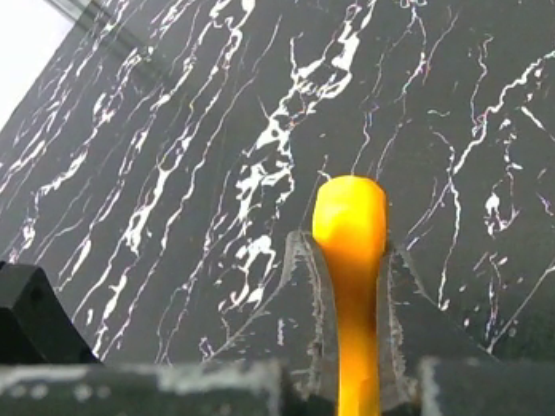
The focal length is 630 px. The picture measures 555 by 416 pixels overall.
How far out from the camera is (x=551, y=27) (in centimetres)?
28.1

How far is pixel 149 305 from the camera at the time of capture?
385mm

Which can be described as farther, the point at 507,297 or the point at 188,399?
the point at 507,297

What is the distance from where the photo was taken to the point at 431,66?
1.065 feet

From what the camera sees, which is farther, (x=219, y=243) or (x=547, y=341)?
(x=219, y=243)

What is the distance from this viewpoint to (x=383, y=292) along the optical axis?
4.30 inches

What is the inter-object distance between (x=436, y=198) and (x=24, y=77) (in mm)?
676

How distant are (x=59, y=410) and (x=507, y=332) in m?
0.210

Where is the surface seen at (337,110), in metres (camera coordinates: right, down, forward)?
(0.035, -0.057, 0.360)

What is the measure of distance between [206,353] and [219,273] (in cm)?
4.7

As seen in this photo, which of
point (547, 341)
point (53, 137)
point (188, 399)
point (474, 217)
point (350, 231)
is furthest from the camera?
point (53, 137)

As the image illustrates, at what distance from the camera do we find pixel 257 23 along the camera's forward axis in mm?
486

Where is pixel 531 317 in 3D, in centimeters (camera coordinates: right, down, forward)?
(9.2, 4.0, 21.7)

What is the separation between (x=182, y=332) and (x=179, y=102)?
8.38 inches

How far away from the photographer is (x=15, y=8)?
0.805 metres

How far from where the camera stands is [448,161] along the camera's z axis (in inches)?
11.12

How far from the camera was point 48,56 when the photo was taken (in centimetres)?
83.4
